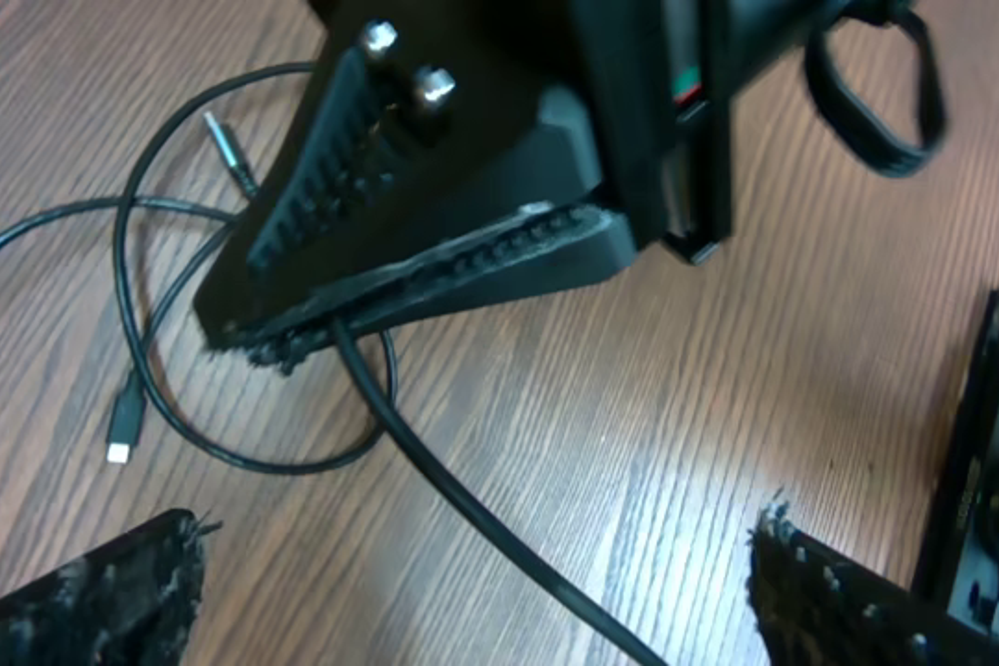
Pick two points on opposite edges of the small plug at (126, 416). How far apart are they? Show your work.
Physical size ~ 4.1 cm
Endpoints: (118, 464), (135, 373)
Size in the image = sqrt((135 - 118)**2 + (464 - 373)**2) = 93 px
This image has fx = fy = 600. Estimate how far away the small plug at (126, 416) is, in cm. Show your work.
Depth = focal length * physical size / size in the image = 600 * 4.1 / 93 = 26.5 cm
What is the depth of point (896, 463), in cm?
38.1
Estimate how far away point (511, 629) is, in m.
0.31
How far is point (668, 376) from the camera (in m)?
0.35
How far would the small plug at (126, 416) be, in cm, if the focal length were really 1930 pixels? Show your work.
Depth = focal length * physical size / size in the image = 1930 * 4.1 / 93 = 85.1 cm
